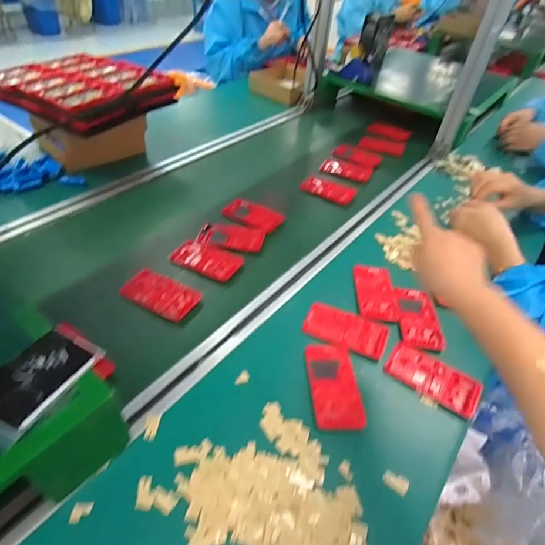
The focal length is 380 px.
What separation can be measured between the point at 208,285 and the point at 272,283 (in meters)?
0.106

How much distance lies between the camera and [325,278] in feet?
2.135

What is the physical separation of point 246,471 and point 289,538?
3.02 inches

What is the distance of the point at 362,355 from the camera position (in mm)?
545

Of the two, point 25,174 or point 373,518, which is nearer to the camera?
point 373,518

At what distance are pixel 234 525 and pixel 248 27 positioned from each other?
1527 millimetres

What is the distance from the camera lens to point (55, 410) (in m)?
0.345

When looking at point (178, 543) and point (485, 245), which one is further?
point (485, 245)

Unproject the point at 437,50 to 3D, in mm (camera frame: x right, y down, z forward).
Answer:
(795, -1069, 1824)

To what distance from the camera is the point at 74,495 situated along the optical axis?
0.390m

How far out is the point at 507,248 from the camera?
63.3 centimetres

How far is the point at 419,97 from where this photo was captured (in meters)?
2.148

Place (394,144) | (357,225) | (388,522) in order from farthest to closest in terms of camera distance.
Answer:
1. (394,144)
2. (357,225)
3. (388,522)

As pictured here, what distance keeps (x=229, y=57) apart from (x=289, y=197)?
85.6cm

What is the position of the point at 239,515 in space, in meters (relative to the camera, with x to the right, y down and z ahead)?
(-0.034, 0.250, 0.389)

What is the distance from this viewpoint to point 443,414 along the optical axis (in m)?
0.491

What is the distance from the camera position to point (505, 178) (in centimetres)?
72.2

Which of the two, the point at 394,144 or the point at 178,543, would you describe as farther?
the point at 394,144

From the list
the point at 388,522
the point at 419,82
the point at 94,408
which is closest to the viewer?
the point at 94,408

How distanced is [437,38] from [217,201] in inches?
64.43

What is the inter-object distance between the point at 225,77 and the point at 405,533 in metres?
1.453

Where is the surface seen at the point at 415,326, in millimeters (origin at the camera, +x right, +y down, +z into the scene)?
(223, 84, 589)

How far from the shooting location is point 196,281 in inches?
24.73
